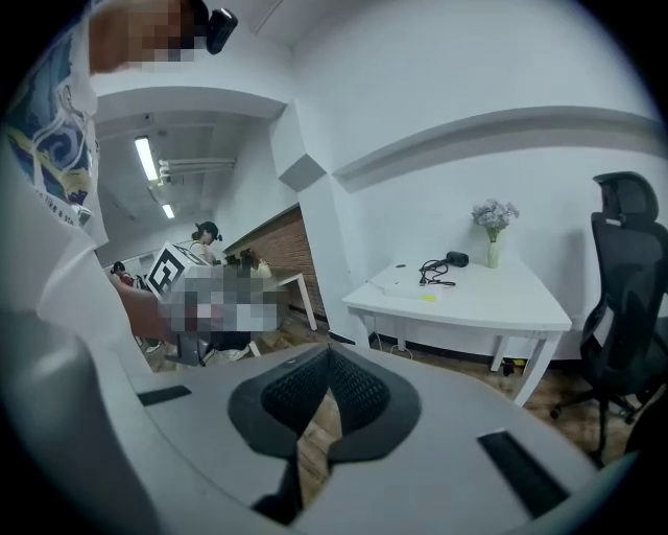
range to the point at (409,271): 0.897 m
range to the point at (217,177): 3.230 m
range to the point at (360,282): 1.321 m
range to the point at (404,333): 1.224 m
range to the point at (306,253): 1.944 m
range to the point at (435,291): 0.544 m
